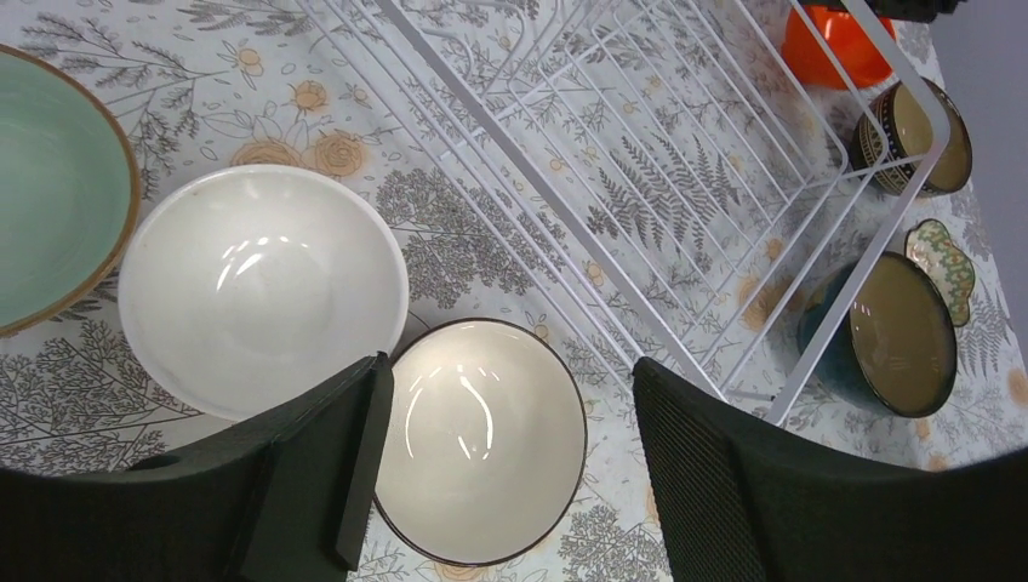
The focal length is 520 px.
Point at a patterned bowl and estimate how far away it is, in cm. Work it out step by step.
Pixel: (930, 247)
Opposite edges: (917, 226), (969, 301)
Apparent size = √((969 - 917)² + (301 - 226)²) = 91 px
True size ≈ 8.1 cm
Depth = focal length · true size / apparent size = 520 · 8.1 / 91 = 46.3 cm
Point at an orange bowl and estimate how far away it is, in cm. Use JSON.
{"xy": [862, 61], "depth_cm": 48.3}
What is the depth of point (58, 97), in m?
0.213
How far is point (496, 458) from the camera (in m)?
0.310
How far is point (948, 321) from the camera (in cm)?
40.1
